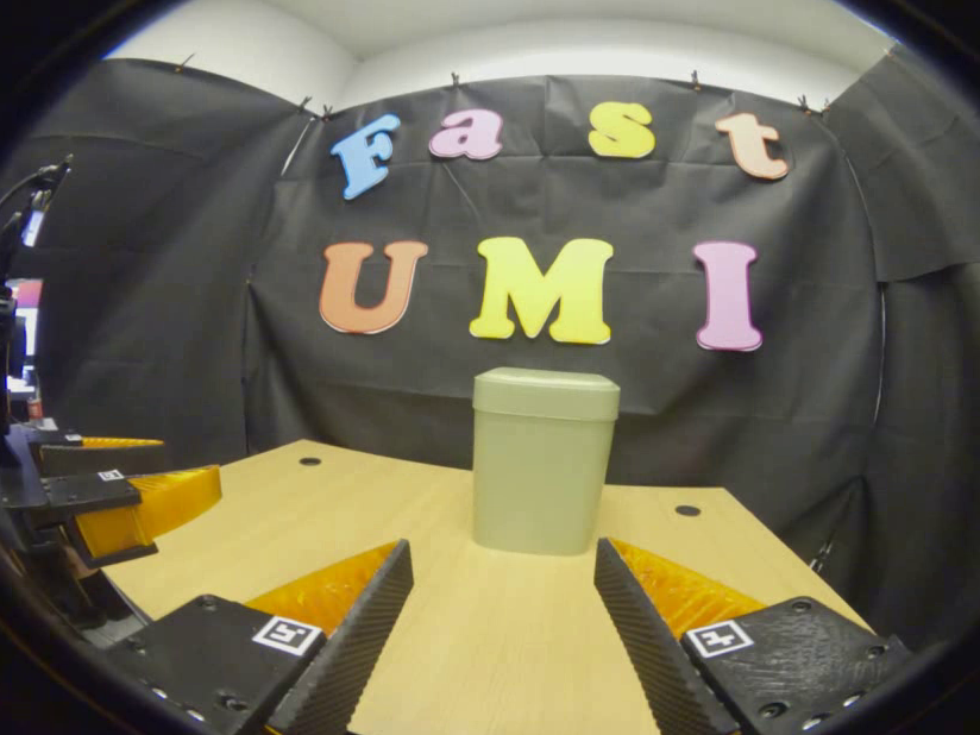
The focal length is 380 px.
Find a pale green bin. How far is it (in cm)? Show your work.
Pixel: (546, 412)
Edges: (473, 456), (606, 466)
Size in the image = √((606 − 473)² + (466 − 456)²) = 133 px
Real size ≈ 18.8 cm
Distance from the camera = focal length × real size / size in the image = 380 × 18.8 / 133 = 53.7 cm
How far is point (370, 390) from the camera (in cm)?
97.9
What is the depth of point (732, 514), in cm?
65.8
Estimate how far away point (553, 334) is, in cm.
93.4
